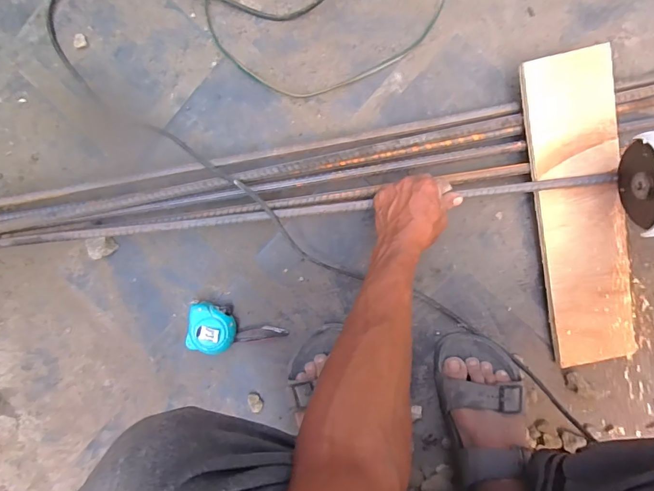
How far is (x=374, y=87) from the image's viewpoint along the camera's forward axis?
1.783 ft

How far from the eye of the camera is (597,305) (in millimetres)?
537

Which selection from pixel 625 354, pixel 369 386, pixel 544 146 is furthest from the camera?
pixel 625 354

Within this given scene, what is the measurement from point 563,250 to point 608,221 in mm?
63

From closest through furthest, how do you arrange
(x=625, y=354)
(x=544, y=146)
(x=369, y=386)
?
(x=369, y=386), (x=544, y=146), (x=625, y=354)

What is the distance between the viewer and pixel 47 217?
19.01 inches

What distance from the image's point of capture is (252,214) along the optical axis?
495 mm

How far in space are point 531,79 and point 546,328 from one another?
1.106 feet

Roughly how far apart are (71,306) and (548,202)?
2.317 feet

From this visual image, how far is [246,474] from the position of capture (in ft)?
0.746

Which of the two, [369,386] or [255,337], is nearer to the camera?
[369,386]

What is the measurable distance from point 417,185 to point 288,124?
0.218m

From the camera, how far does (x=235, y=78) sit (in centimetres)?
54.0

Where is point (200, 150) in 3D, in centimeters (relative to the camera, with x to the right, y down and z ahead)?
(-18.3, -13.7, 54.2)

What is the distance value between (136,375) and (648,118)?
2.646 ft

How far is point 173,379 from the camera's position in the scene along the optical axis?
1.878ft

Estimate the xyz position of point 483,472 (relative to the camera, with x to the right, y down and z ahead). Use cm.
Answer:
(19.0, 27.8, 48.4)

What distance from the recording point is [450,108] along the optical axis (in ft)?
1.791

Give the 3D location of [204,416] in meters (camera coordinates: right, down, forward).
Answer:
(-0.086, 0.119, 0.262)

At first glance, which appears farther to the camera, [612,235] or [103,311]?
[103,311]

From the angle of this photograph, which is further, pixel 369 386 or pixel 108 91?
pixel 108 91

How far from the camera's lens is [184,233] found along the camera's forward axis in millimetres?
555

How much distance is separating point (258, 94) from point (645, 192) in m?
0.486
